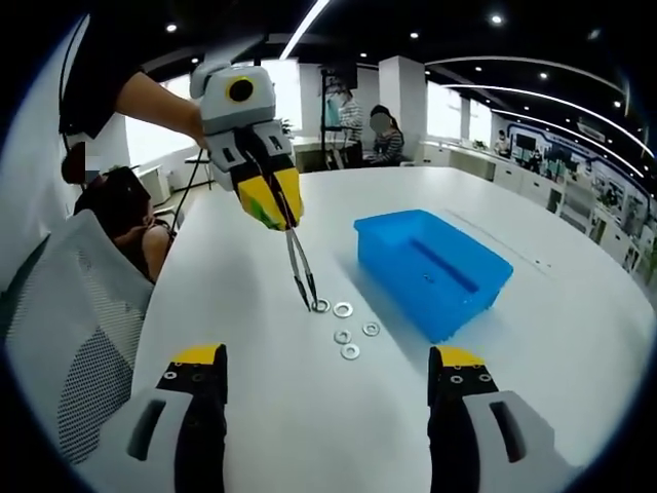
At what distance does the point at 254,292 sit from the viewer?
232 millimetres

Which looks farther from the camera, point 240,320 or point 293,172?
point 240,320

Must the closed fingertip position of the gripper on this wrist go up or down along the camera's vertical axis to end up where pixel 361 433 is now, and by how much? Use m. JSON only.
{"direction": "down", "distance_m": 0.063}

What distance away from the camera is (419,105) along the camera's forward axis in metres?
3.346

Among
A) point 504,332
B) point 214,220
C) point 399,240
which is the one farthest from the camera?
point 214,220

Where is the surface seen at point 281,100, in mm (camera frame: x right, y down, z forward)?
(-933, -2929, 3410)

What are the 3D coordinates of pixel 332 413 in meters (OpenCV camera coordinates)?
(0.002, 0.115, 0.122)

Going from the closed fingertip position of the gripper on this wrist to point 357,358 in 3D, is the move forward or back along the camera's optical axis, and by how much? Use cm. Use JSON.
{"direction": "forward", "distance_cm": 3.7}

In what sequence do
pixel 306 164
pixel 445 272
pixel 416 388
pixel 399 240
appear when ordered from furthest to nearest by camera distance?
pixel 306 164
pixel 399 240
pixel 445 272
pixel 416 388

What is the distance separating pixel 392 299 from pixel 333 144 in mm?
2121

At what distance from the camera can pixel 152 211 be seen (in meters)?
0.856

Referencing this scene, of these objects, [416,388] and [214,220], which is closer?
[416,388]

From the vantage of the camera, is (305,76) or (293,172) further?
(305,76)

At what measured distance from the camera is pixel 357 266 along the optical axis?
0.271m

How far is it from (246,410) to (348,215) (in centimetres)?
35.4

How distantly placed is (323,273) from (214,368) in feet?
0.615

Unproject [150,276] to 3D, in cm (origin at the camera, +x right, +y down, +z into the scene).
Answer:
(-64.3, 9.4, 57.7)

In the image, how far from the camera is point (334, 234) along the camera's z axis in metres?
0.343

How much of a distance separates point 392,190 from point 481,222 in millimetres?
248

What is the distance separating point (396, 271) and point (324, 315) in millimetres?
82

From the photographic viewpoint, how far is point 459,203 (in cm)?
47.8

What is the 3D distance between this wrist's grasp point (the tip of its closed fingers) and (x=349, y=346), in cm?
5.4

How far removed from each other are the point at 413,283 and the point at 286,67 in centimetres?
473.9

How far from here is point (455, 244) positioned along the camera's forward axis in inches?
9.70

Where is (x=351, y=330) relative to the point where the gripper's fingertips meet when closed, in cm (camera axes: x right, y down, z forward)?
(1.6, 1.1, 6.3)

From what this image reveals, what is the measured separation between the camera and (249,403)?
125 mm

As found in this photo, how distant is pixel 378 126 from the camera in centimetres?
199.7
